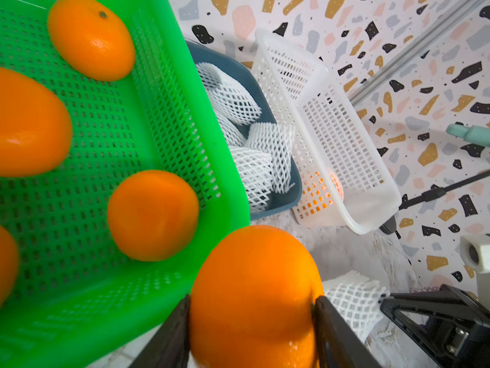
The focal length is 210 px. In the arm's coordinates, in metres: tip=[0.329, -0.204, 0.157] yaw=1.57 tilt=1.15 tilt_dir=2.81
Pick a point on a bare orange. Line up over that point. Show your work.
Bare orange: pixel (16, 129)
Spot straight below the gripper: (251, 308)
Gap right in the picture ≈ -0.134 m
Gap up in the picture ≈ 0.099 m
Picture right, in the arm's axes = (cos(yaw), sin(yaw)) = (cos(1.57), sin(1.57)) = (0.001, 1.000)
Picture up, in the arm's axes = (-sin(yaw), cos(yaw)) = (-1.000, 0.001)
Move = gap right · picture right + gap up · picture up = -0.134 · (0.001, 1.000) + 0.099 · (-1.000, 0.001) = (-0.099, -0.134) m
New position = tip + move = (0.329, -0.204) + (-0.099, -0.134) = (0.230, -0.338) m
Distance to move = √((-0.099)² + (-0.134)²) = 0.167 m
Lined up already (within 0.02 m)? 0.167 ≥ 0.02, so no
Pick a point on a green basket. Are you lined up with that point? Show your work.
Green basket: pixel (61, 335)
Spot straight below the gripper: (251, 308)
Gap right in the picture ≈ -0.068 m
Gap up in the picture ≈ -0.009 m
Picture right, in the arm's axes = (cos(yaw), sin(yaw)) = (cos(1.57), sin(1.57)) = (0.001, 1.000)
Picture up, in the arm's axes = (-sin(yaw), cos(yaw)) = (-1.000, 0.001)
Move = gap right · picture right + gap up · picture up = -0.068 · (0.001, 1.000) + (-0.009) · (-1.000, 0.001) = (0.009, -0.068) m
New position = tip + move = (0.329, -0.204) + (0.009, -0.068) = (0.338, -0.272) m
Distance to move = √(0.009² + (-0.068)²) = 0.069 m
Lined up (within 0.02 m)? 0.069 ≥ 0.02, so no
